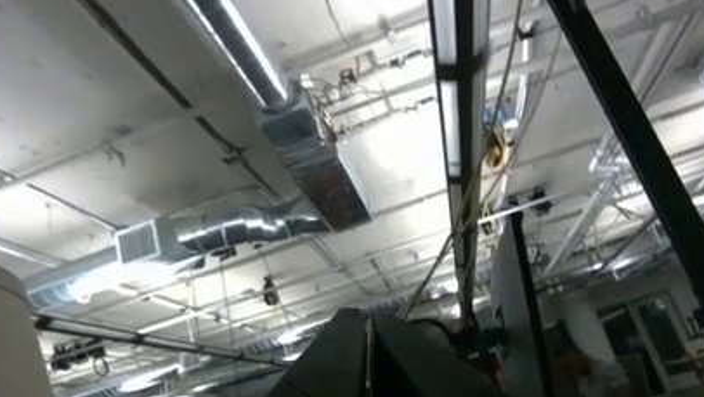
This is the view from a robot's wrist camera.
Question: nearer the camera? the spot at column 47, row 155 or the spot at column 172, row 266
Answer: I'd say the spot at column 47, row 155.

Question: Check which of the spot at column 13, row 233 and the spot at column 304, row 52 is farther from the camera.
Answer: The more distant is the spot at column 13, row 233.

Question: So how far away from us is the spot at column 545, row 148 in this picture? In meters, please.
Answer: Depth: 3.45 meters.

